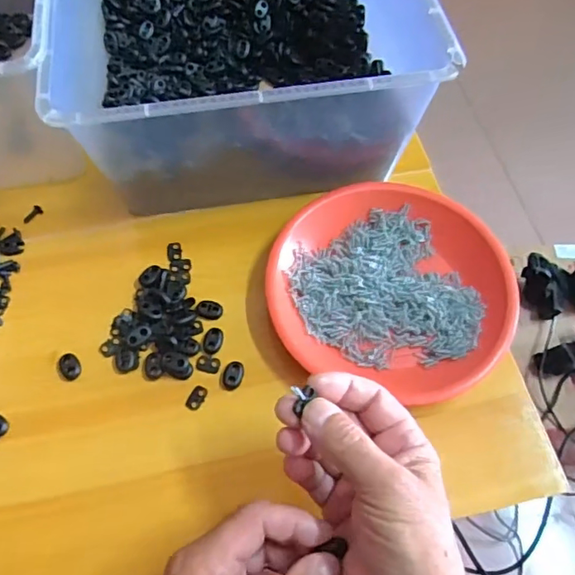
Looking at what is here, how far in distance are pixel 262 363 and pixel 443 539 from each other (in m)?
0.20

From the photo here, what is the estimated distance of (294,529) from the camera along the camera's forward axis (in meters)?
0.29

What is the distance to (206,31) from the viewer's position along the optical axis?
564mm

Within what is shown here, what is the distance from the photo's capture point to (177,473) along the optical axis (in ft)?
1.28

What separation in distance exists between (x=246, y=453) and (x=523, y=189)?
182.0cm

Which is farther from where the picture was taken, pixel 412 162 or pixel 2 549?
pixel 412 162

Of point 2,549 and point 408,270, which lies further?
point 408,270

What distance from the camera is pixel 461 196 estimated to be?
1.28 meters

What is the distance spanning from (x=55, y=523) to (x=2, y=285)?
203 mm

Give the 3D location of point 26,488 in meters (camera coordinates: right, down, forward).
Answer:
(-0.184, 0.141, 0.380)

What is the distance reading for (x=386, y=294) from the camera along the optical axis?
1.440 feet

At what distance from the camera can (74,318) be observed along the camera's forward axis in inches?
17.50

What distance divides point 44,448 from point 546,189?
6.148ft

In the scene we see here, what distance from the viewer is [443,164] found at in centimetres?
132.1

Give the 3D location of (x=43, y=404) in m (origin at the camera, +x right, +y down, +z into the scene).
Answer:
(-0.184, 0.089, 0.409)

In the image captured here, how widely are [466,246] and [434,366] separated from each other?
10.9 centimetres

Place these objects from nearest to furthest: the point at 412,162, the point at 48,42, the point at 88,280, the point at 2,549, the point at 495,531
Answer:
1. the point at 2,549
2. the point at 48,42
3. the point at 88,280
4. the point at 412,162
5. the point at 495,531

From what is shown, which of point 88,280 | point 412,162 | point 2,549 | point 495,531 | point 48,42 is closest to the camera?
point 2,549

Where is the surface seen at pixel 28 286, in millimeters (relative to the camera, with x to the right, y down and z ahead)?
(-219, -1, 458)

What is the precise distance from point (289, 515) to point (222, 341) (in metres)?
0.17

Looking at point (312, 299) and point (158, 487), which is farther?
point (312, 299)

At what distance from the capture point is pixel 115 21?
0.55m

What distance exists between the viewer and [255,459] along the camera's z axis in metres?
0.40
